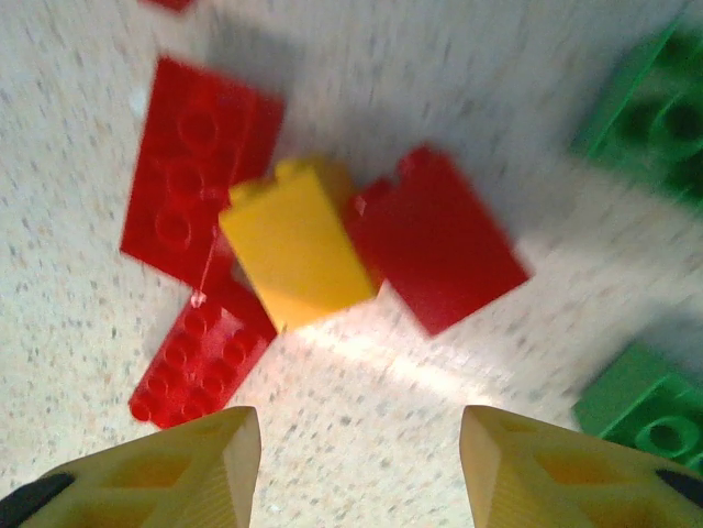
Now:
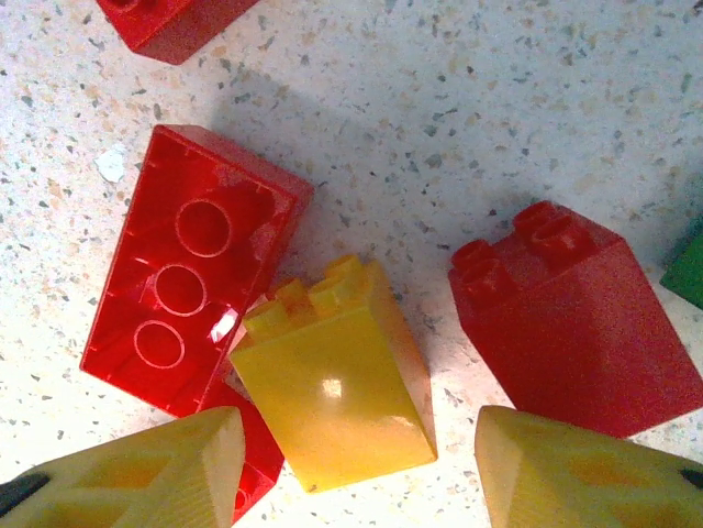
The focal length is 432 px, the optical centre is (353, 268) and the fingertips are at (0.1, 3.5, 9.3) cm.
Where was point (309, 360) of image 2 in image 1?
[276, 219]
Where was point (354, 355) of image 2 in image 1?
[307, 211]
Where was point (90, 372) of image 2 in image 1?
[126, 253]
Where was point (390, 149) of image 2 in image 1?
[341, 63]
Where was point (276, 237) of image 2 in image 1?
[249, 128]
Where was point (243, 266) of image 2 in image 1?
[228, 156]
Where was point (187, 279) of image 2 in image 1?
[189, 173]
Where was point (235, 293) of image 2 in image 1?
[224, 177]
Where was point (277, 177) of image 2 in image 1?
[251, 88]
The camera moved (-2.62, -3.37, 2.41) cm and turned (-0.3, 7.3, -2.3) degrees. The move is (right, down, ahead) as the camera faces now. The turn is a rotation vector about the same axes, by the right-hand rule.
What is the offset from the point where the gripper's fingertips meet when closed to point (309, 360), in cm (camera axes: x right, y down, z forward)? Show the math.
Same point in image 1: (276, 219)
Lens distortion: small
Without the rotation = (276, 219) rotated by (0.3, -7.3, 2.3) degrees = (220, 211)
Shift in y = 211 − 360 = -149 px
Pixels from centre = 211 − 268 = -57 px
Depth = (focal length × move down − pixels from centre × move ahead) ÷ shift = (432 × (-3.37) − (-57) × 2.41) ÷ (-149) = (-1455.84 − (-137.37)) ÷ (-149) = -1318.47 ÷ (-149) = 8.8 cm
Right of the camera = (x − centre x) × depth ÷ focal length = (309 − 353) × 8.8 ÷ 432 = -0.9 cm
Down from the camera = (y − centre y) × depth ÷ focal length = (360 − 268) × 8.8 ÷ 432 = 1.9 cm
Offset = (right, down, depth) − fingertips = (-0.9, 1.9, 8.8) − (0.1, 3.5, 9.3) = (-1.0, -1.6, -0.5) cm
If I closed now, would that point be between the fingertips? maybe
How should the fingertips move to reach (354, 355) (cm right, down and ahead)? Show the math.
Same point in image 1: (307, 211)
Lens distortion: small
Without the rotation = (307, 211) rotated by (0.3, -7.3, 2.3) degrees = (253, 204)
Shift in y = 204 − 355 = -151 px
Pixels from centre = 204 − 268 = -64 px
Depth = (focal length × move down − pixels from centre × move ahead) ÷ shift = (432 × (-3.37) − (-64) × 2.41) ÷ (-151) = (-1455.84 − (-154.24)) ÷ (-151) = -1301.6 ÷ (-151) = 8.6 cm
Right of the camera = (x − centre x) × depth ÷ focal length = (354 − 353) × 8.6 ÷ 432 = 0.0 cm
Down from the camera = (y − centre y) × depth ÷ focal length = (355 − 268) × 8.6 ÷ 432 = 1.7 cm
Offset = (right, down, depth) − fingertips = (0.0, 1.7, 8.6) − (0.1, 3.5, 9.3) = (-0.1, -1.8, -0.7) cm
If I closed now, would that point be between the fingertips? no
